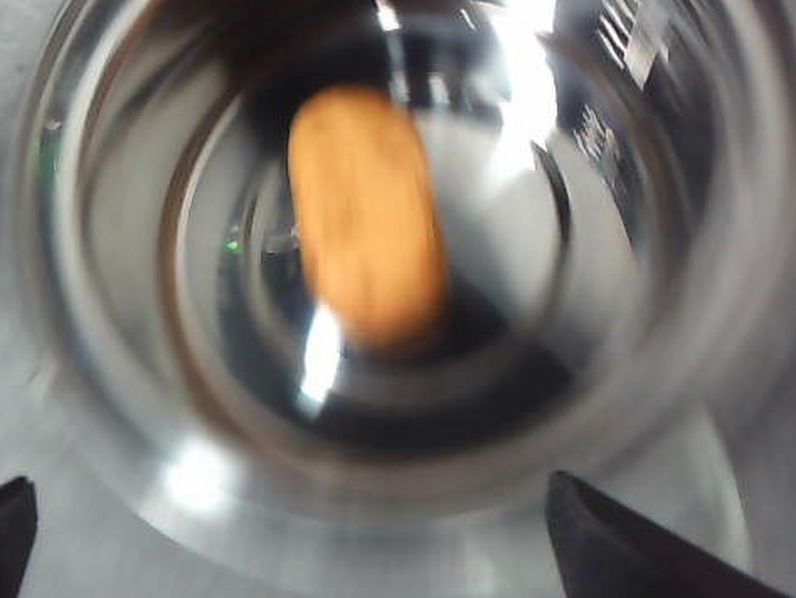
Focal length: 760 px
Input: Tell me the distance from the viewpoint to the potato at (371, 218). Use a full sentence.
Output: The depth of the potato at (371, 218) is 256 mm.
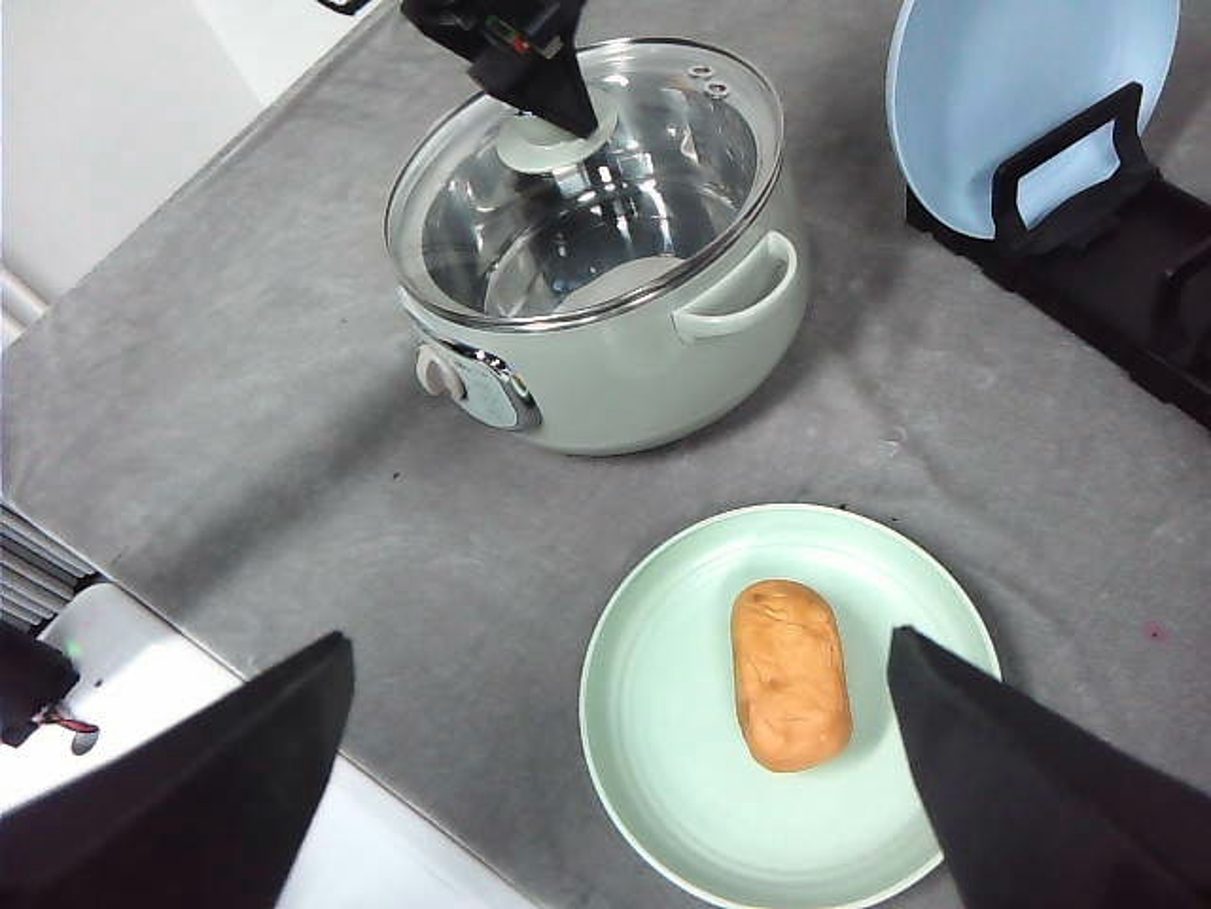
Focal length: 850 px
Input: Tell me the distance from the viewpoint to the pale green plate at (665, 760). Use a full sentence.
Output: The depth of the pale green plate at (665, 760) is 423 mm.
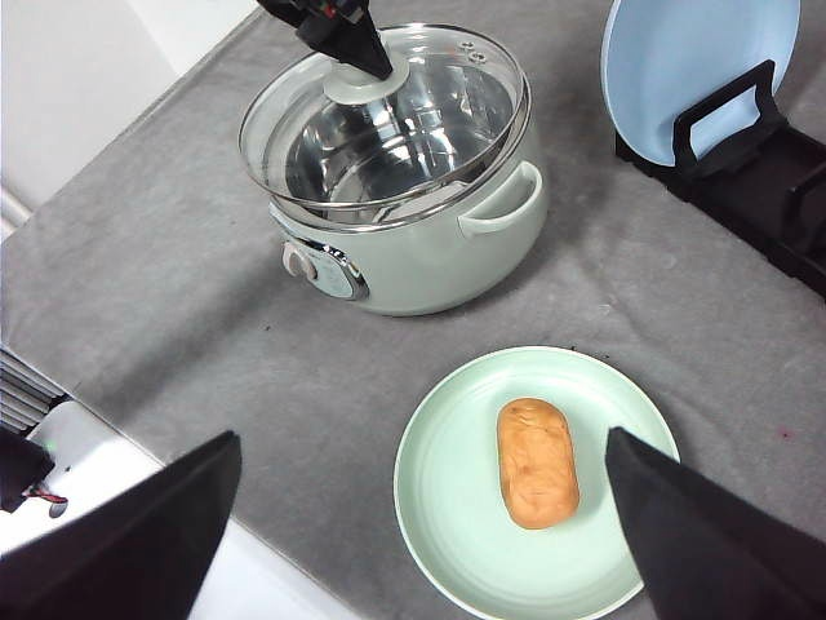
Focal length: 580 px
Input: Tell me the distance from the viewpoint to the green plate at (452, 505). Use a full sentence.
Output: The depth of the green plate at (452, 505) is 431 mm.
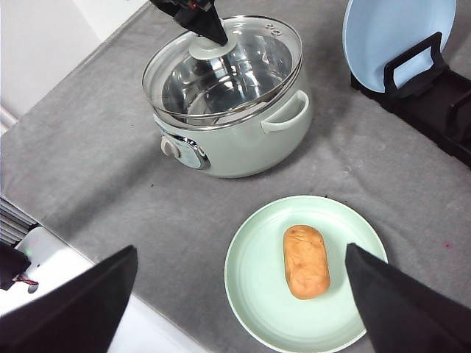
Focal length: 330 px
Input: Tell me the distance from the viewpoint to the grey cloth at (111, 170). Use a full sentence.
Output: The depth of the grey cloth at (111, 170) is 634 mm.
